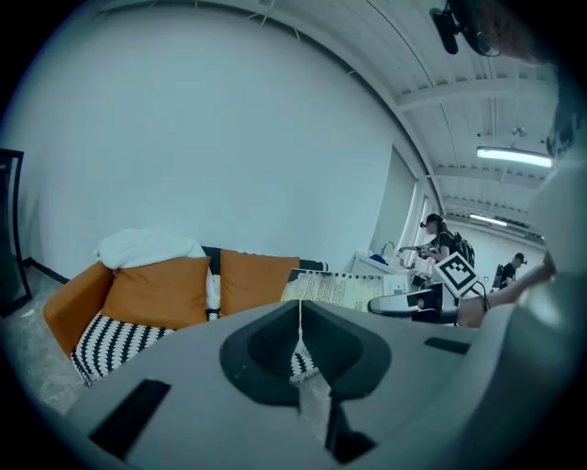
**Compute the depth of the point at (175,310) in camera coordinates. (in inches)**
17.4 inches

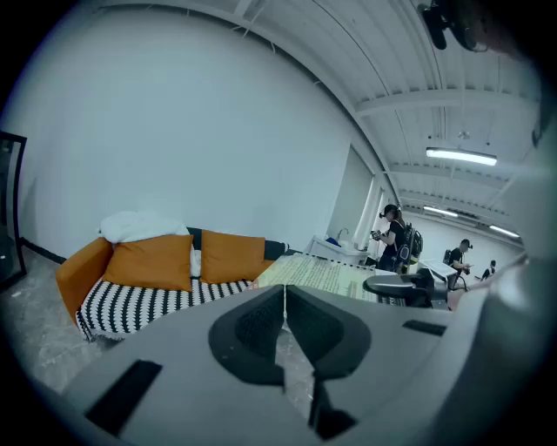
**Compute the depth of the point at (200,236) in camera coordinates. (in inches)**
35.4 inches

